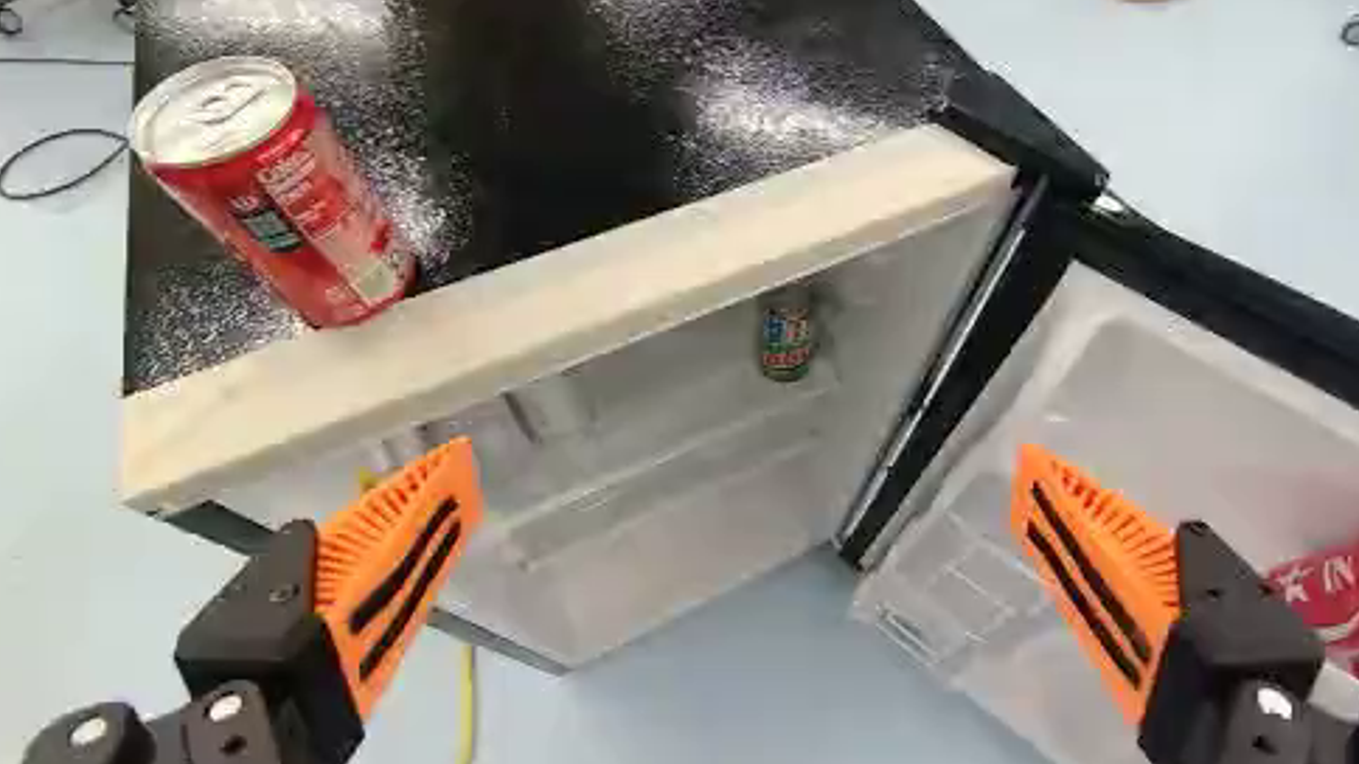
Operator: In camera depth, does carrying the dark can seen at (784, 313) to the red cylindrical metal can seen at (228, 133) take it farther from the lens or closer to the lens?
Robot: Closer
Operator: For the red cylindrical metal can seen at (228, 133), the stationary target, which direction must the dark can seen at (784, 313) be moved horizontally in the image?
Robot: Left
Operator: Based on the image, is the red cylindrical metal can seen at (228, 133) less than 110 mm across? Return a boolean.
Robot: True
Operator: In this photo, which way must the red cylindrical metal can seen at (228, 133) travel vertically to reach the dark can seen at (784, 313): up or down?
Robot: Down
